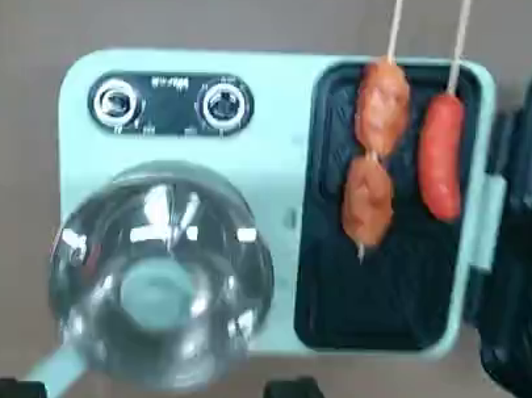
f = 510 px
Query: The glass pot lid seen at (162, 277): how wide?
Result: The real-world width of the glass pot lid seen at (162, 277) is close to 16 centimeters.
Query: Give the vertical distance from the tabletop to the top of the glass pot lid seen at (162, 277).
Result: Measured up from the tabletop, the highest point of the glass pot lid seen at (162, 277) is at 17 centimeters.
